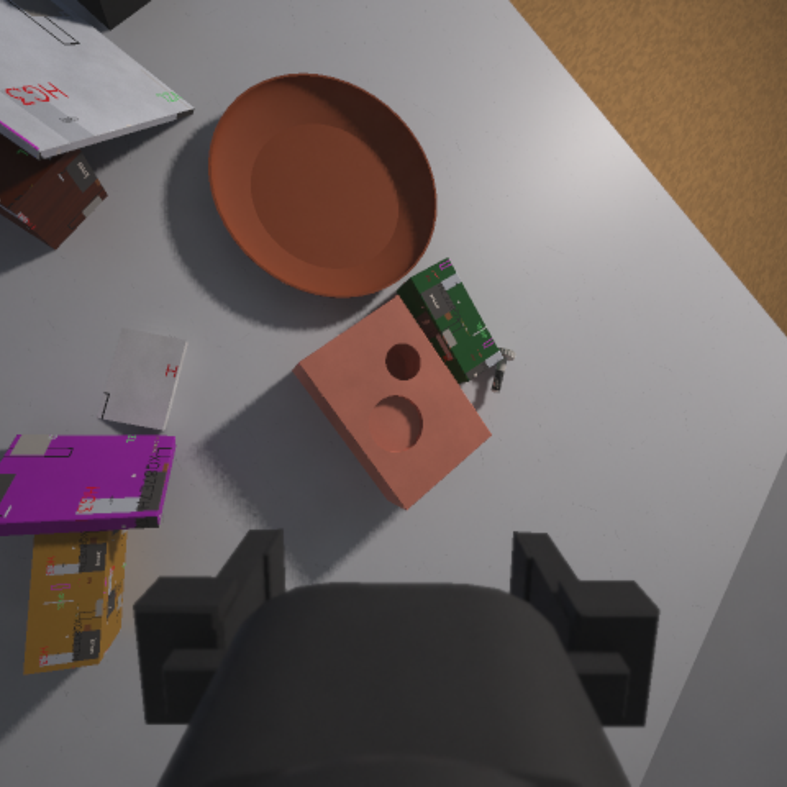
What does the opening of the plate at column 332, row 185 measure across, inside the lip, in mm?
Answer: 207
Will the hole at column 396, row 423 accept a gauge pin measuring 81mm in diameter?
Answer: No
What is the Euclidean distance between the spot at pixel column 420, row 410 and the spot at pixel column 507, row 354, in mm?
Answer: 130
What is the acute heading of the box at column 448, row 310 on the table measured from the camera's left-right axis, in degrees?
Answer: 58
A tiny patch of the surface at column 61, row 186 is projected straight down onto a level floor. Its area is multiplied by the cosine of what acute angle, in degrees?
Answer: 90
